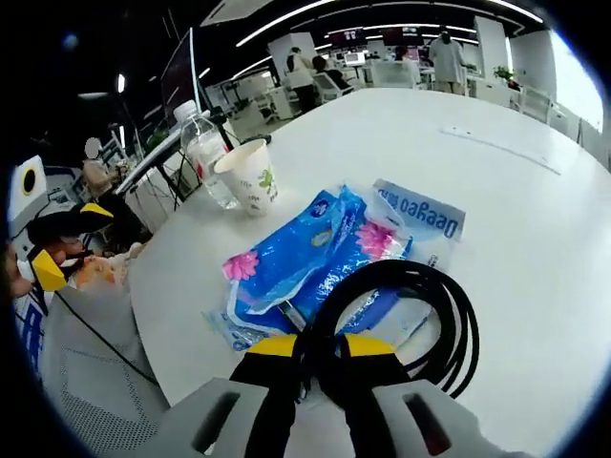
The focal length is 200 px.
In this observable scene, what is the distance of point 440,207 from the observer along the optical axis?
0.146 metres

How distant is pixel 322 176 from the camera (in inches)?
11.02

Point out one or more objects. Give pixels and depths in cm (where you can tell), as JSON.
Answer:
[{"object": "blue tissue packet", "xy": [305, 253], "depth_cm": 15.4}, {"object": "coiled black cable", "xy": [400, 320]}]

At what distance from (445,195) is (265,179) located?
20.8cm

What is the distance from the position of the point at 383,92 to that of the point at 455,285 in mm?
896

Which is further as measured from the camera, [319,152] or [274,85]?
[274,85]

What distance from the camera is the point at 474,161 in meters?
0.221

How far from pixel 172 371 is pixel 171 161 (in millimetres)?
1751

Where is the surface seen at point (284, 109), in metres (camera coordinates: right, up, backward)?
(-0.608, 2.470, -3.228)

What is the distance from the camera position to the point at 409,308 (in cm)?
12.3

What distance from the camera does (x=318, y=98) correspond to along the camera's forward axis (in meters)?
2.601

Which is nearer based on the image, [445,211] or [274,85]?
[445,211]

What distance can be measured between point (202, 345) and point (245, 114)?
474.7 centimetres

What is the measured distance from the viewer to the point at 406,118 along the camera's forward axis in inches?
14.92

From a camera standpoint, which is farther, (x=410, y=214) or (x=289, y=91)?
(x=289, y=91)

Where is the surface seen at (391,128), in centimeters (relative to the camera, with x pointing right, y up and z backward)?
(15.6, 22.9, -35.1)

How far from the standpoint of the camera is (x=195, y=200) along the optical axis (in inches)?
14.43

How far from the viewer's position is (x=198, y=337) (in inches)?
6.19
